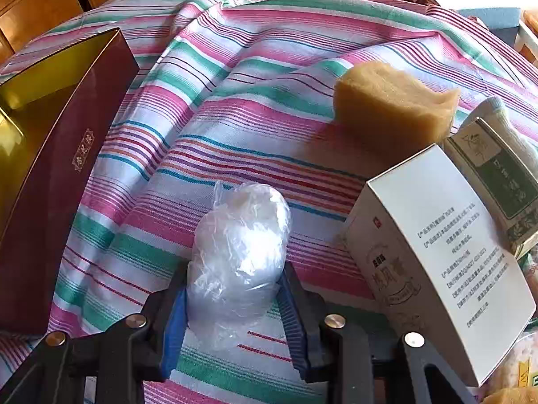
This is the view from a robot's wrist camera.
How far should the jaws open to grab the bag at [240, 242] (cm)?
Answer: Just about 4 cm.
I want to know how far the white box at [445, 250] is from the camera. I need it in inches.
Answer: Roughly 3 in.
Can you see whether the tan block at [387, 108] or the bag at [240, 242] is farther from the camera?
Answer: The tan block lies farther out.
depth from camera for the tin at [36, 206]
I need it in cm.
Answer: Depth: 13 cm.
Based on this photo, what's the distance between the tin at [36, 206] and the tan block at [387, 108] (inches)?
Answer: approx 8 in
